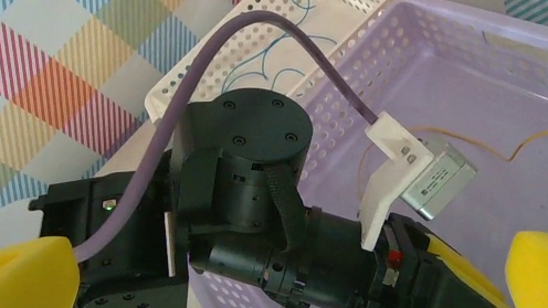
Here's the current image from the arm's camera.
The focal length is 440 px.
Query: Tell me how far the end effector's fingertips are from the purple basket at pixel <509, 49>.
A. 27.1 inches
B. 13.1 inches
C. 56.0 inches
D. 6.4 inches
Result: B
